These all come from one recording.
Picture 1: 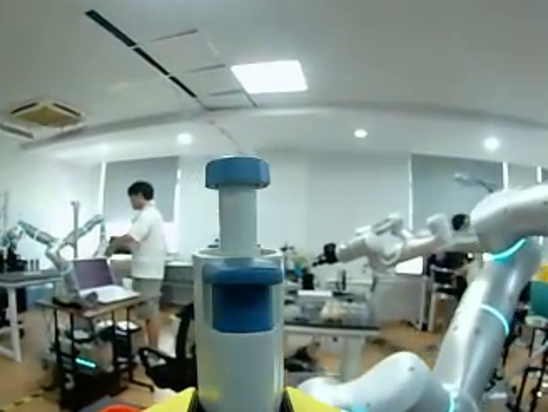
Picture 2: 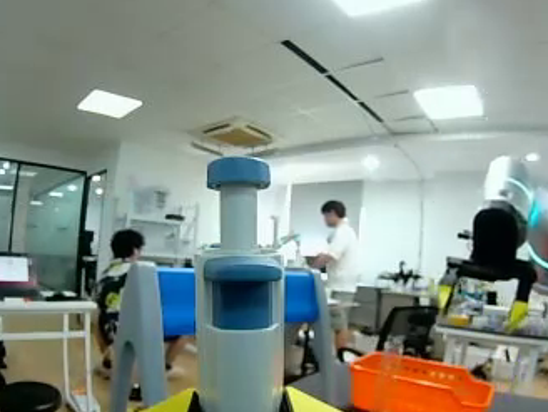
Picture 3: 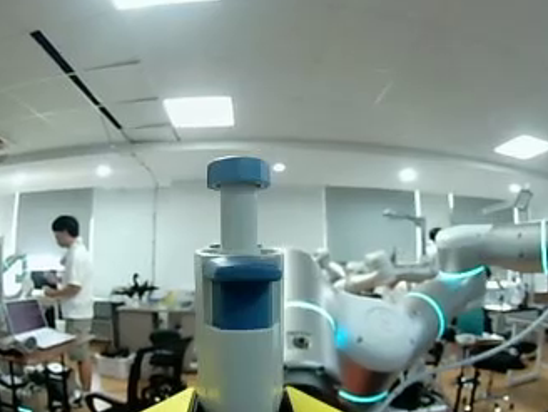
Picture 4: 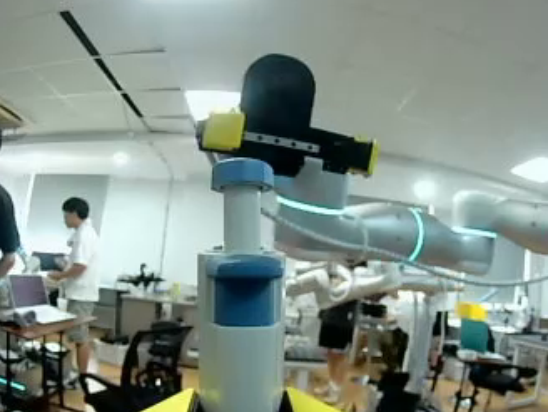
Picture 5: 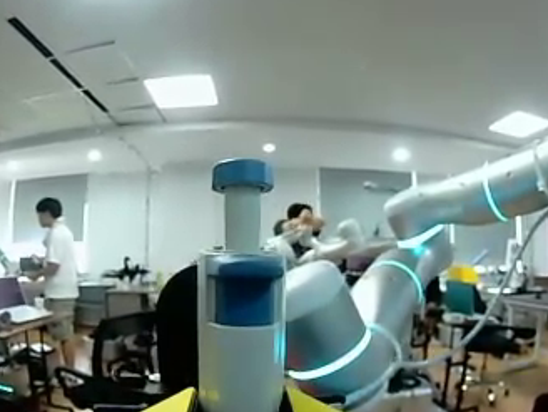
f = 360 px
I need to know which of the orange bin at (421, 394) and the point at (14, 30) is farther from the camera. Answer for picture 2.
The point at (14, 30) is farther.
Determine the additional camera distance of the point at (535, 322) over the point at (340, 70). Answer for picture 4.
Close to 1.04 m.
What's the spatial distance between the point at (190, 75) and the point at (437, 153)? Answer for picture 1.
Best guess: 3.60 m.
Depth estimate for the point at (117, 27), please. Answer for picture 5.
The depth is 2.02 m.
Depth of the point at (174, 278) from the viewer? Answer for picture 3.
Around 5.03 m.
